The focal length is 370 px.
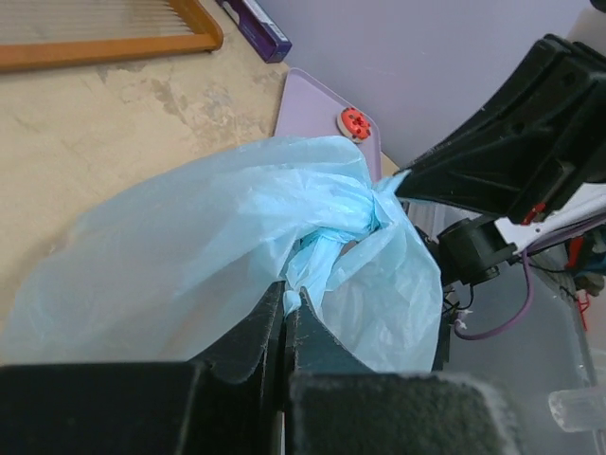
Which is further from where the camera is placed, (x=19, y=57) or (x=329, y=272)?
(x=19, y=57)

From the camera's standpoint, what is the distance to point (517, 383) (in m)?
0.622

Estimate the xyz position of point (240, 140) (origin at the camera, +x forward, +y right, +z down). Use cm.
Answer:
(51.8, -9.7, -12.6)

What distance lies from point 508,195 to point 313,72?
58.4 centimetres

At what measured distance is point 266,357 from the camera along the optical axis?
0.078 m

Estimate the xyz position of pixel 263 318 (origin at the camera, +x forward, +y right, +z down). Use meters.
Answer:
(0.102, -0.013, 0.024)

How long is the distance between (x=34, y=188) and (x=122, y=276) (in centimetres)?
17.9

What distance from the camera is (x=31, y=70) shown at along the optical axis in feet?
1.249

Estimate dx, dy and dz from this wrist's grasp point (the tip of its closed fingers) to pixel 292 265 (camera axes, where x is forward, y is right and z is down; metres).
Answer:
(0.008, 0.001, -0.010)

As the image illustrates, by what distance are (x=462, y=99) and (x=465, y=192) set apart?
0.512 meters

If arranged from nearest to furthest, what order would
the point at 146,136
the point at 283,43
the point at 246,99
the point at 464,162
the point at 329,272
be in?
the point at 329,272 < the point at 464,162 < the point at 146,136 < the point at 246,99 < the point at 283,43

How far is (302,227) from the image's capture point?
0.545 ft

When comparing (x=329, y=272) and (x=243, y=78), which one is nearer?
(x=329, y=272)

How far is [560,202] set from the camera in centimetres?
23.2

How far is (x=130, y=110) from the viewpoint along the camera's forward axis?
43.1 centimetres

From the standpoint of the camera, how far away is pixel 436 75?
2.188 ft

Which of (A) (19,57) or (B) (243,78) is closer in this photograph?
(A) (19,57)

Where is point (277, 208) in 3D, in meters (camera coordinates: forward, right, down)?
(0.171, -0.014, -0.010)

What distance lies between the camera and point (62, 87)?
1.289 feet

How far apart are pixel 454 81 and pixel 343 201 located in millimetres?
599

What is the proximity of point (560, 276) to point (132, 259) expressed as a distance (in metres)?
1.111

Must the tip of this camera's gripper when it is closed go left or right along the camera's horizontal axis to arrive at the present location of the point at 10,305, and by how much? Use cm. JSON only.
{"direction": "left", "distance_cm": 21.9}

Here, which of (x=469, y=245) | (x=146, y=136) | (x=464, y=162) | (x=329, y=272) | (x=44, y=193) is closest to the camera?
(x=329, y=272)

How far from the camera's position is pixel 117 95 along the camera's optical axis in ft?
1.413

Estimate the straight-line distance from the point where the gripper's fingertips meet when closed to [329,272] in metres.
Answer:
0.025

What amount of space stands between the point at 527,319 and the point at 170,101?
0.777 meters

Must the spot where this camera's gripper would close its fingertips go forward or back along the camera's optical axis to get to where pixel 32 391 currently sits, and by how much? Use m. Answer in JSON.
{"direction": "back", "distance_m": 0.116}
